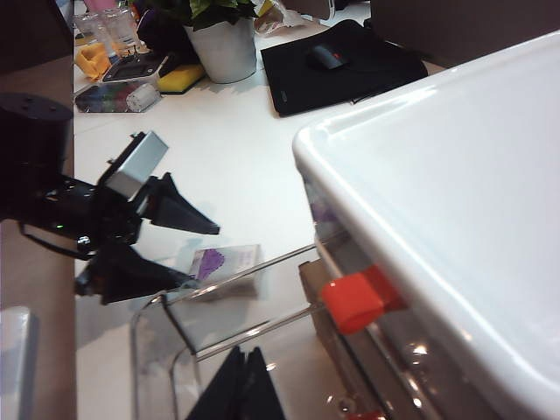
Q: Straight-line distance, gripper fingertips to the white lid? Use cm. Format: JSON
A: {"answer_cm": 8.0}
